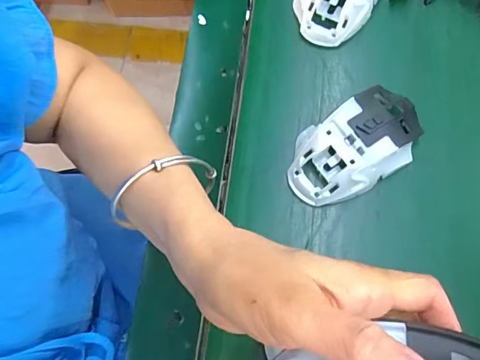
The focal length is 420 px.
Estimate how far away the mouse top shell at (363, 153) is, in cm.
33.2
